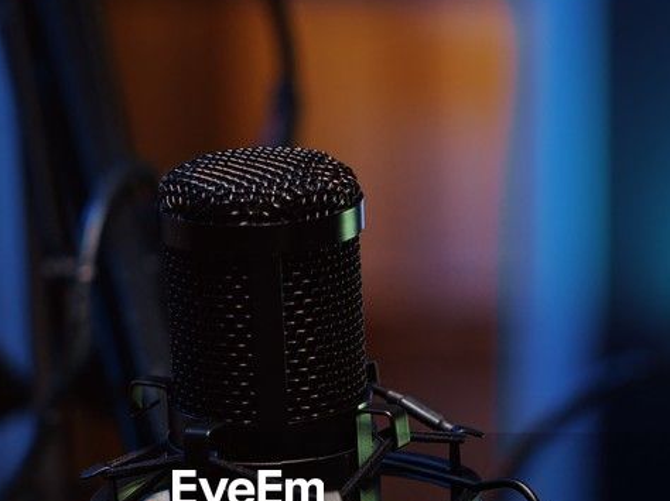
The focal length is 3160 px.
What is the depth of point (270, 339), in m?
0.725
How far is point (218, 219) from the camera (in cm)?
71.9
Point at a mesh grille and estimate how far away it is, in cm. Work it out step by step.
Pixel: (259, 186)
Opposite edges: (160, 191), (356, 185)
Size in pixels = √((356 − 160)² + (191 − 185)²) = 196 px
Physical size ≈ 4.5 cm
Distance = focal length × physical size / size in pixels = 3160 × 4.5 / 196 = 72.6 cm
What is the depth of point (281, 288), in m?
0.723
